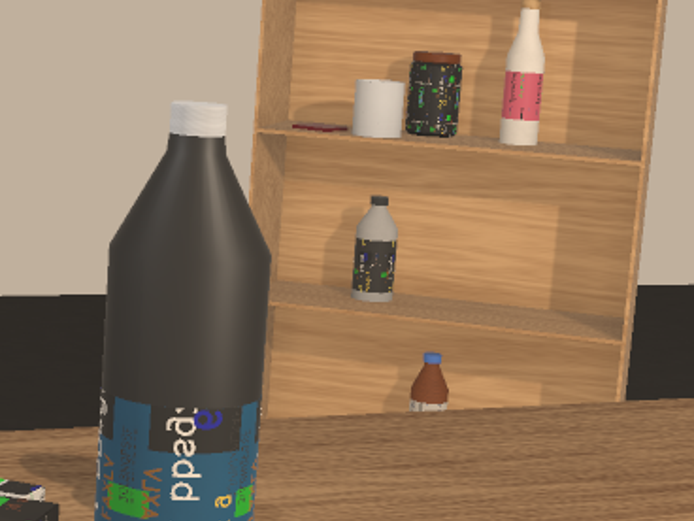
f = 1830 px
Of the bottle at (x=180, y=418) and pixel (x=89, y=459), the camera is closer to the bottle at (x=180, y=418).
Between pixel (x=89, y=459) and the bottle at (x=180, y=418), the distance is 478 millimetres.
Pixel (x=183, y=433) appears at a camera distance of 955 millimetres.
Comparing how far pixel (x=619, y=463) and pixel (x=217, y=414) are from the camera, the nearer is pixel (x=217, y=414).
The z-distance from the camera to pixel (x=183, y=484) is 960 millimetres.
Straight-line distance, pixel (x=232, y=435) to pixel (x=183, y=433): 28 millimetres.
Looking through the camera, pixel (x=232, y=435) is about 968 millimetres away.
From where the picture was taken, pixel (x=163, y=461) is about 958 millimetres away.
